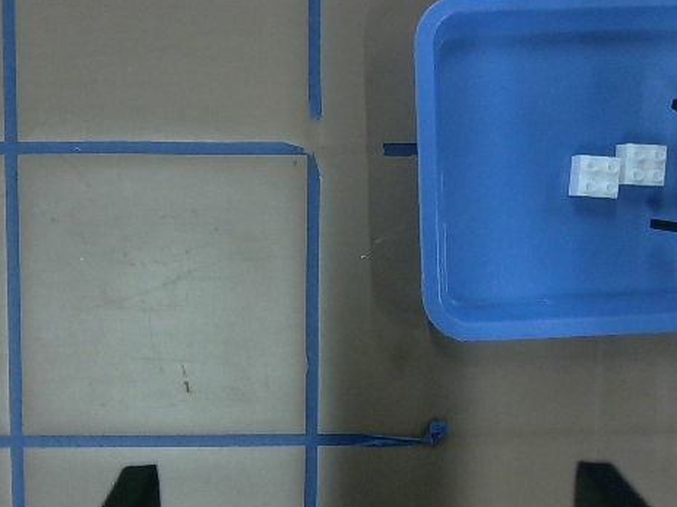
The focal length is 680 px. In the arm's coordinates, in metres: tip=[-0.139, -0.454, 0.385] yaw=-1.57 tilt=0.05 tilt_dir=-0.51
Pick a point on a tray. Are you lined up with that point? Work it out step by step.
Tray: at (534, 79)
Where the gripper would land: (322, 269)
Offset right in the image ≈ 0.172 m
Offset up in the image ≈ 0.152 m
Image right, in the arm's axes = (cos(yaw), sin(yaw)) = (cos(-1.57), sin(-1.57)) = (0.001, -1.000)
Image up, in the arm's axes = (-sin(yaw), cos(yaw)) = (1.000, 0.001)
Move = offset right * image right + offset up * image up = 0.172 * (0.001, -1.000) + 0.152 * (1.000, 0.001) = (0.152, -0.172) m
Target = tip + move = (-0.139, -0.454) + (0.152, -0.172) = (0.013, -0.626) m
Distance to move = sqrt(0.152^2 + (-0.172)^2) = 0.230 m
Lined up (within 0.02 m)? 0.230 >= 0.02, so no
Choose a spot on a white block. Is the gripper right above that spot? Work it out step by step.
White block: at (595, 174)
Where the gripper would land: (322, 269)
Offset right in the image ≈ 0.214 m
Offset up in the image ≈ 0.075 m
Image right, in the arm's axes = (cos(yaw), sin(yaw)) = (cos(-1.57), sin(-1.57)) = (0.001, -1.000)
Image up, in the arm's axes = (-sin(yaw), cos(yaw)) = (1.000, 0.001)
Move = offset right * image right + offset up * image up = 0.214 * (0.001, -1.000) + 0.075 * (1.000, 0.001) = (0.075, -0.214) m
Target = tip + move = (-0.139, -0.454) + (0.075, -0.214) = (-0.064, -0.668) m
Distance to move = sqrt(0.075^2 + (-0.214)^2) = 0.227 m
Lined up (within 0.02 m)? 0.227 >= 0.02, so no
